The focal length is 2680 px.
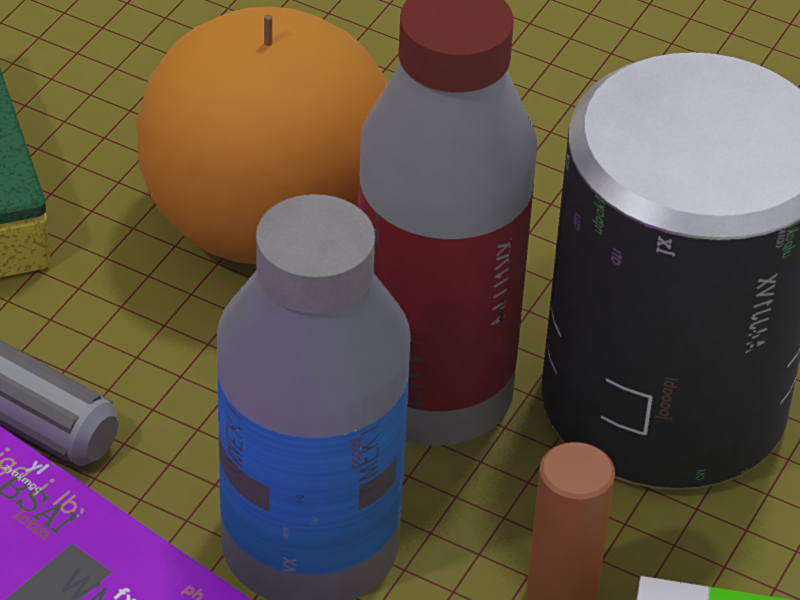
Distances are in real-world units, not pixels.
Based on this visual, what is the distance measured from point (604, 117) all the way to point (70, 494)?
18.0 centimetres

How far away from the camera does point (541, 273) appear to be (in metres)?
0.843

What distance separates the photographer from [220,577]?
753mm

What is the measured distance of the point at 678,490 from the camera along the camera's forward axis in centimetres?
78.2

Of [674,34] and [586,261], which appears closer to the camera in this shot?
[586,261]

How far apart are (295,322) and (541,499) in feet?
0.288

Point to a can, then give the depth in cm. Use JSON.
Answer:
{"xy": [678, 270], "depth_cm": 71.4}

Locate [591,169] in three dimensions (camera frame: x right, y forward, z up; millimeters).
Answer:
(51, 717, 35)

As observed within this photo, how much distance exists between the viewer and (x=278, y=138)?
0.788 m

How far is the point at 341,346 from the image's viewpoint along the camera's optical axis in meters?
0.684

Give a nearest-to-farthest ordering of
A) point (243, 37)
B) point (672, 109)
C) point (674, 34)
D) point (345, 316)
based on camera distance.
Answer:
point (345, 316) → point (672, 109) → point (243, 37) → point (674, 34)

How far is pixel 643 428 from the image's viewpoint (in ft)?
2.493

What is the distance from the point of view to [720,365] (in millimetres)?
740

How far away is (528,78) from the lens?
0.908 metres

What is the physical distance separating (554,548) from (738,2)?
0.942 ft

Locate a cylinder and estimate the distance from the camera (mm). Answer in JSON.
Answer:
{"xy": [570, 523], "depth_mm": 715}

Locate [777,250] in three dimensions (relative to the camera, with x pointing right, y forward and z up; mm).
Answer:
(100, 714, 13)

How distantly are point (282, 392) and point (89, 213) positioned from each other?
18.8 centimetres

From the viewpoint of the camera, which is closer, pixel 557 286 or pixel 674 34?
pixel 557 286
